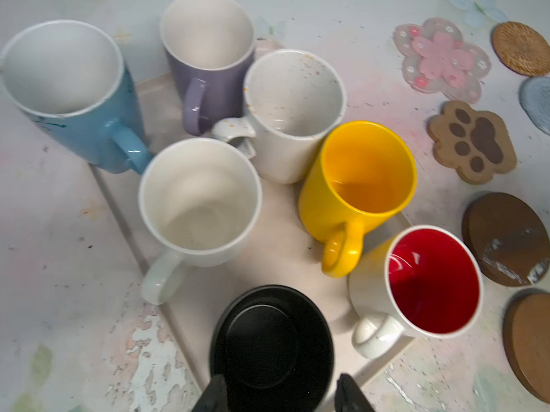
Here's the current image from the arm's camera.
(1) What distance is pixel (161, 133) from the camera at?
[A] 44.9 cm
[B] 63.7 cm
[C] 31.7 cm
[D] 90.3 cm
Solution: C
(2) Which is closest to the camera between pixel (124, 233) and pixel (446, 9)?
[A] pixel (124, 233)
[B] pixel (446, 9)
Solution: A
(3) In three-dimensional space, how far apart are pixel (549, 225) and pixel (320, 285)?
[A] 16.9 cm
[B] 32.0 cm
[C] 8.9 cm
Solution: B
